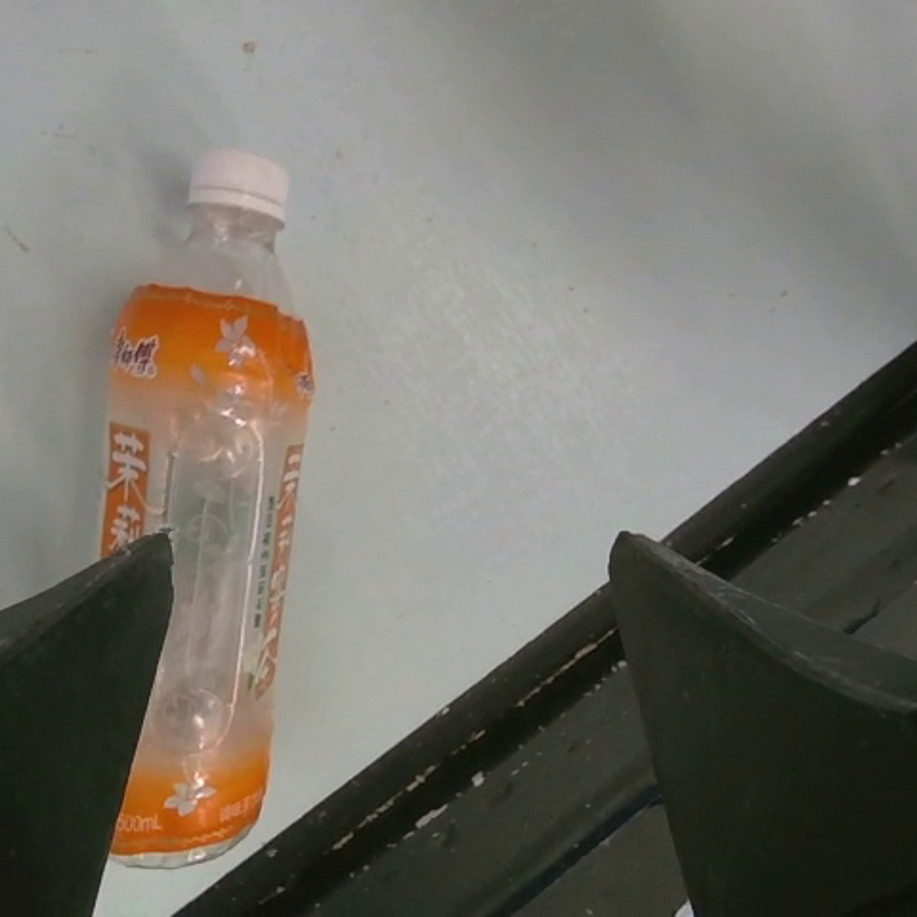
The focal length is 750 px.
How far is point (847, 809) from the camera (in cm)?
7.1
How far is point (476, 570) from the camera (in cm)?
30.2
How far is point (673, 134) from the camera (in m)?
0.30
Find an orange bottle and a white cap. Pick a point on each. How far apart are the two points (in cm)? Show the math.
Orange bottle: pixel (213, 363), depth: about 21.1 cm
White cap: pixel (230, 176), depth: about 22.5 cm
Offset across the image: about 5.9 cm
Depth offset = 22.5 - 21.1 = 1.4 cm
Distance = sqrt(offset across the image^2 + depth offset^2) = sqrt(5.9^2 + 1.4^2) = 6.1 cm
